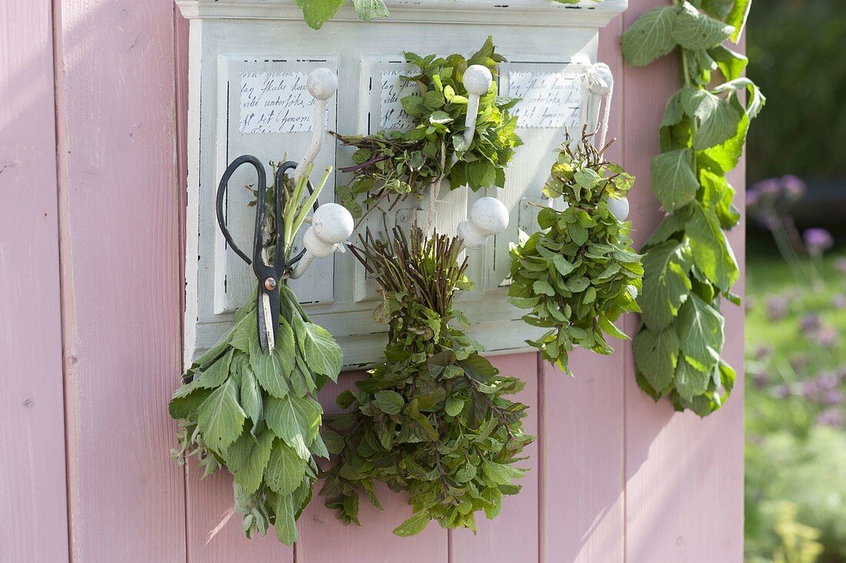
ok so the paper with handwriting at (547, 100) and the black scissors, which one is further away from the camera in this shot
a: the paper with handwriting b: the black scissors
a: the paper with handwriting
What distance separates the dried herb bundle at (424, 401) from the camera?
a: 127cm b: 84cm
a: 127cm
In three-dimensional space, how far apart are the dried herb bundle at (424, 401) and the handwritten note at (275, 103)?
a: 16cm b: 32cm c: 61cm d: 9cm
b: 32cm
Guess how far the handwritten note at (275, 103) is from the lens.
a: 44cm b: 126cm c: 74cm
b: 126cm
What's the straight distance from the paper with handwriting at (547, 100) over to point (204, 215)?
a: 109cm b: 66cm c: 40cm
c: 40cm
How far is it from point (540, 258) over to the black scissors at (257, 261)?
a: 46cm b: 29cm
b: 29cm
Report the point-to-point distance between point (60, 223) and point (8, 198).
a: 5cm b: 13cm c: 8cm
a: 5cm
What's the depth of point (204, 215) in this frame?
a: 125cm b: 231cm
a: 125cm
